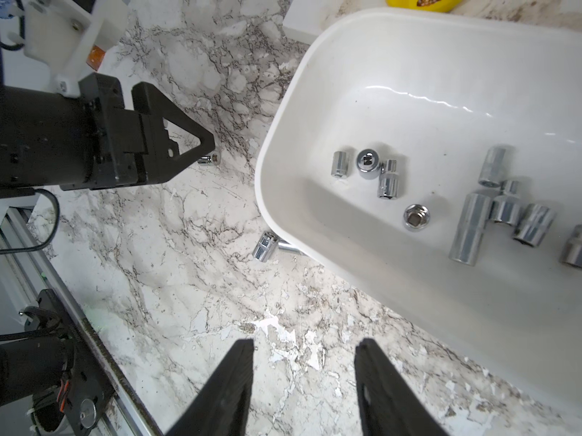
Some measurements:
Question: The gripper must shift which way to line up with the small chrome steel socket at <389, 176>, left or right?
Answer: right

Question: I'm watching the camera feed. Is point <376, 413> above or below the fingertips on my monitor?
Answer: below

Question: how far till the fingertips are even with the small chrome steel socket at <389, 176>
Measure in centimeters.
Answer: 13.4 cm

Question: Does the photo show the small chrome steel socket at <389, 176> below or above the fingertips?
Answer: above

